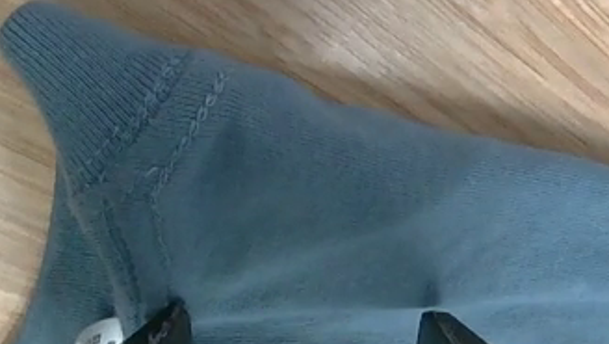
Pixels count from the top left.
1. How far from the tips of my gripper is the small white tag (mm)?
42 mm
